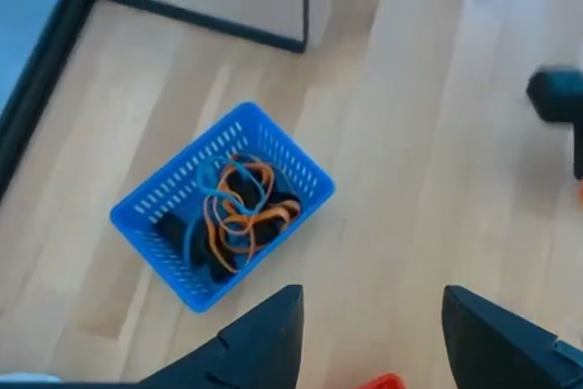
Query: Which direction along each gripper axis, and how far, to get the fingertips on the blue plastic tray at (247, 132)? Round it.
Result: 9 cm to the left, 1 cm up and 30 cm forward
